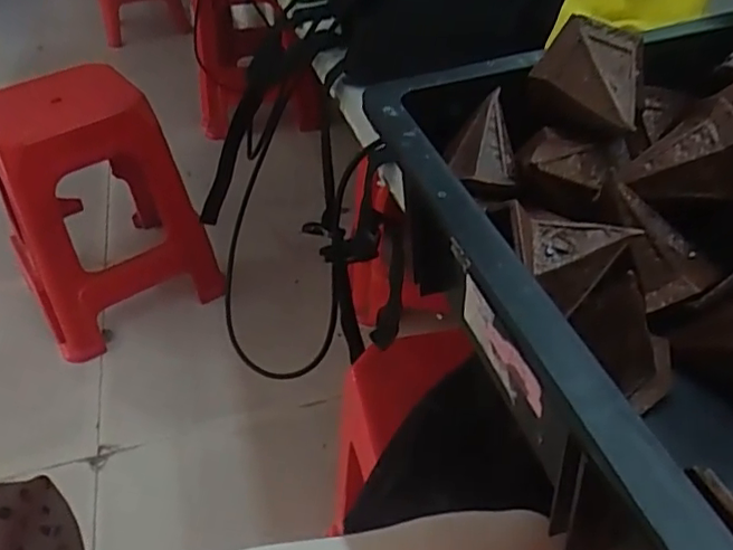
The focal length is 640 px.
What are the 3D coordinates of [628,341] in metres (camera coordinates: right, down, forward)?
(0.110, 0.028, 0.282)

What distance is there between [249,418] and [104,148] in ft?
1.88

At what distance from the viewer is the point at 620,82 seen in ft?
1.16

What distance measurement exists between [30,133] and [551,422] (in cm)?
117.5

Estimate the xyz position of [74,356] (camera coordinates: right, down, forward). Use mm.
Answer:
(-608, 169, 1298)

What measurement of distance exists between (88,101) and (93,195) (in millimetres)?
353

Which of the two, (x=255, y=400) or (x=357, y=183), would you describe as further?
(x=255, y=400)

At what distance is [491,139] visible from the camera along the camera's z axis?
35.0 centimetres

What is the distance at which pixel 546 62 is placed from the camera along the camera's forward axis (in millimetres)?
367

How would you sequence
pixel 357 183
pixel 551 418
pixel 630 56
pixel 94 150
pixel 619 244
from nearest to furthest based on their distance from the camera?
pixel 551 418
pixel 619 244
pixel 630 56
pixel 357 183
pixel 94 150

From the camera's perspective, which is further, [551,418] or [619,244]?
[619,244]

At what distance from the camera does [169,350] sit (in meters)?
1.29

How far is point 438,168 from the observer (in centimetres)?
28.7

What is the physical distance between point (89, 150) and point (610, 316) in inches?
43.29

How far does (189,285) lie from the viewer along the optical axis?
139.1 centimetres

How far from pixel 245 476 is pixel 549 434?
0.97 m

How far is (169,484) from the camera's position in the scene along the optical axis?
3.806ft

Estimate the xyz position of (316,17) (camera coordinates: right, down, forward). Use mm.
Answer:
(-59, -301, 754)

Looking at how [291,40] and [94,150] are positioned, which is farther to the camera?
[94,150]

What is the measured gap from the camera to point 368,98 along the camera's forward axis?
0.35m

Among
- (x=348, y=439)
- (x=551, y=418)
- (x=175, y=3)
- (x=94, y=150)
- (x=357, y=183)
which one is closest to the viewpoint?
(x=551, y=418)

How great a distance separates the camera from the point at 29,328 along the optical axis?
1.96 meters

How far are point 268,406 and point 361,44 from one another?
2.336ft
